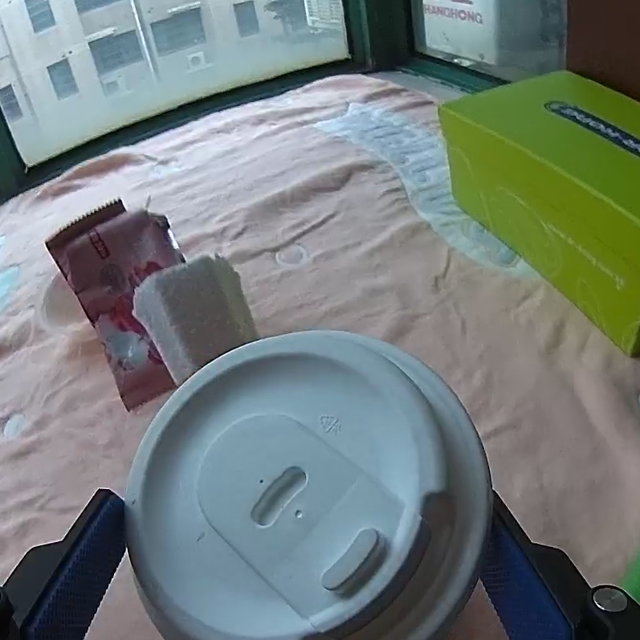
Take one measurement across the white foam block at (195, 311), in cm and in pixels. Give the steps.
Real size ≈ 6.0 cm
Endpoints: (151, 338), (240, 285)
Size in the image = √((240 − 151)² + (338 − 285)²) = 104 px
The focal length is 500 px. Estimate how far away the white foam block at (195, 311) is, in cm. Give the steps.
Depth = focal length × real size ÷ size in the image = 500 × 6.0 ÷ 104 = 28.8 cm
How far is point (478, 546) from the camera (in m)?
0.091
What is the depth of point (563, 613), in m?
0.066
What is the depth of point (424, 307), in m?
0.303
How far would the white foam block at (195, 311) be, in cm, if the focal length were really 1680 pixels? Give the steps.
Depth = focal length × real size ÷ size in the image = 1680 × 6.0 ÷ 104 = 96.9 cm
